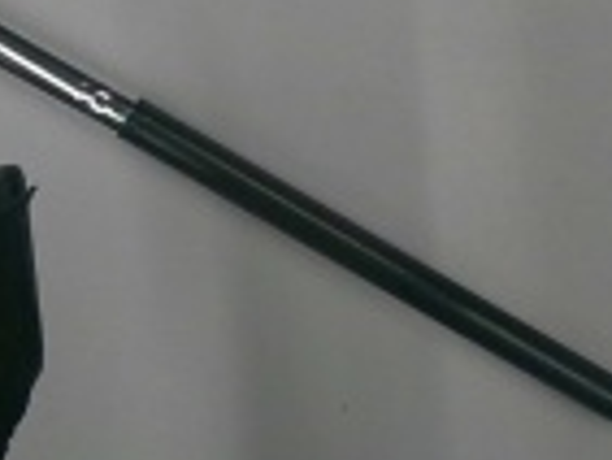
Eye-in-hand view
Query: Camera distance of the thin black makeup brush at column 258, row 188 in centimetres?
Result: ~15.8 cm
Query: Give an estimate of the distance between the point at column 536, row 232 and the thin black makeup brush at column 258, row 188. I need it in centimetres.
Result: ~4.9 cm
Query: From the camera, how far is the point at column 314, row 440 in centimetres?
Result: ~16.9 cm
